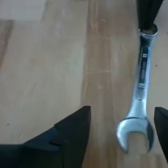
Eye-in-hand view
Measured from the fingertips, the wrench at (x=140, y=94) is 3.4 centimeters away.
